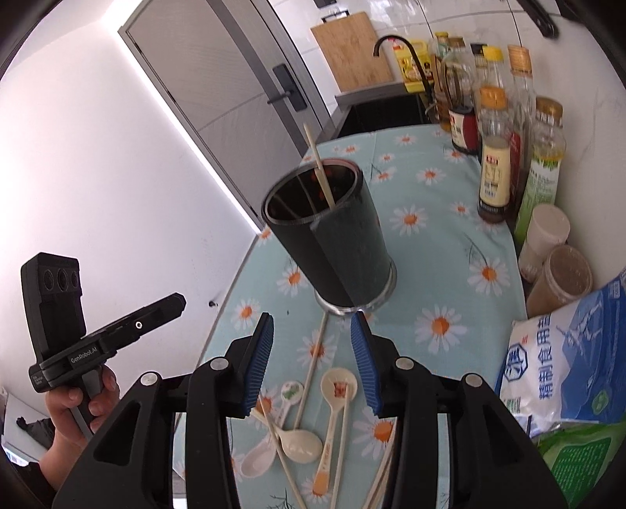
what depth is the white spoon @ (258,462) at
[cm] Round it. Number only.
20
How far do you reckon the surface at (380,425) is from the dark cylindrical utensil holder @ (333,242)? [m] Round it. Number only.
0.20
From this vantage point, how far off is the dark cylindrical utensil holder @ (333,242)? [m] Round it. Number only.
0.21
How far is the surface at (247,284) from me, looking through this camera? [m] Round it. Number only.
0.43
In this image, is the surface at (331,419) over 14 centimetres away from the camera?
Yep.
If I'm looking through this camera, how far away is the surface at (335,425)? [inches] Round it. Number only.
9
